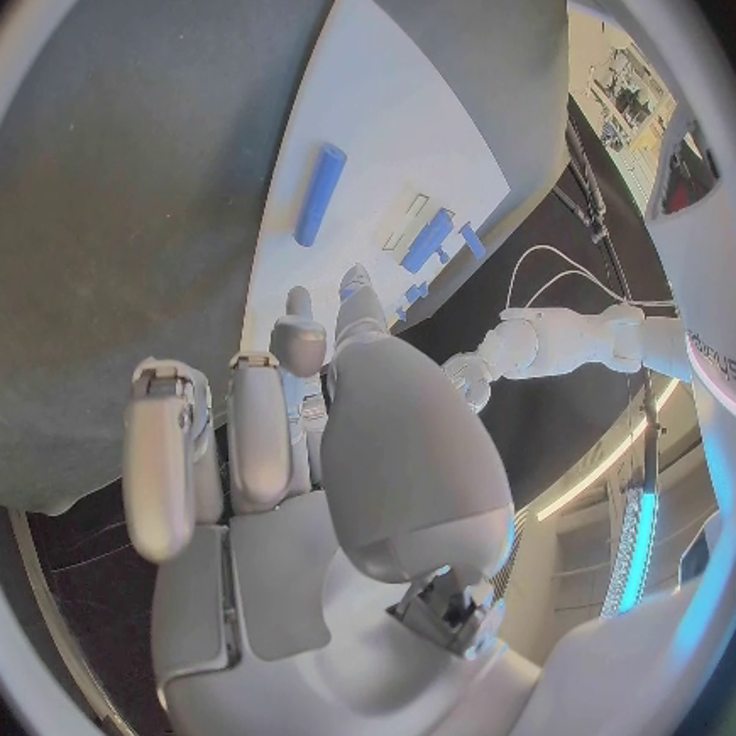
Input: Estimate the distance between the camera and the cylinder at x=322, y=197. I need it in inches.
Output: 4.1 in
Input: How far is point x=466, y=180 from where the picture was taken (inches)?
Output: 7.8 in
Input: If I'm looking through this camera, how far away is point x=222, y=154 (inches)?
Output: 2.7 in
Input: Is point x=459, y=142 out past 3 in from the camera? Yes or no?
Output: Yes
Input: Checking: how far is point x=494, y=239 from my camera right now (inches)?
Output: 20.4 in
